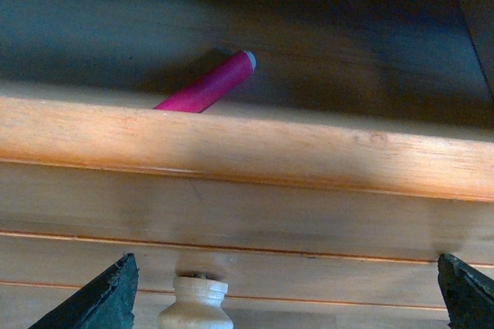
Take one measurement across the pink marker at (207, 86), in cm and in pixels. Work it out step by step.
Real size ≈ 1.4 cm
Opposite edges: (201, 77), (217, 100)
Size in pixels = sqrt((217 - 201)^2 + (100 - 77)^2) = 28 px
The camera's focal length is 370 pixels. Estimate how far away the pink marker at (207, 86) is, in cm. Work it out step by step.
Depth = focal length * real size / size in pixels = 370 * 1.4 / 28 = 18.5 cm
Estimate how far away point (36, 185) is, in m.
0.072
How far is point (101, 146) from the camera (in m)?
0.066
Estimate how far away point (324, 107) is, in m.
0.203
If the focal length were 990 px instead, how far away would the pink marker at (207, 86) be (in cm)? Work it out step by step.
Depth = focal length * real size / size in pixels = 990 * 1.4 / 28 = 49.5 cm
